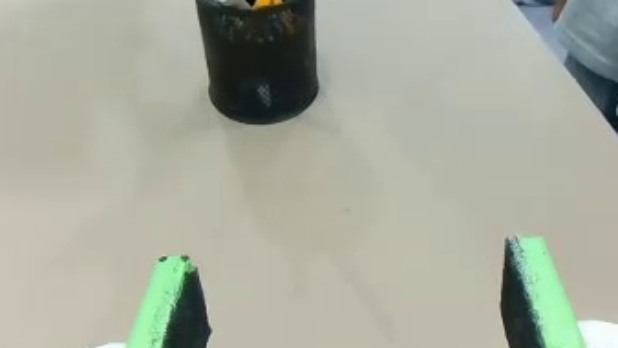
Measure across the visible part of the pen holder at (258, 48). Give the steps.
Real size: about 7.0 cm
Opposite edges: (206, 52), (312, 35)
Size in pixels = sqrt((312 - 206)^2 + (52 - 35)^2) = 107 px
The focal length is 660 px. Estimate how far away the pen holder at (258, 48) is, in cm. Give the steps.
Distance = focal length * real size / size in pixels = 660 * 7.0 / 107 = 43.2 cm
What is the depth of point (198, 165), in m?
0.425
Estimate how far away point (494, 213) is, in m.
0.401
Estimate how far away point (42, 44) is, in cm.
51.2
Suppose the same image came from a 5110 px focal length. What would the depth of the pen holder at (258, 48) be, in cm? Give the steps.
Distance = focal length * real size / size in pixels = 5110 * 7.0 / 107 = 334.3 cm
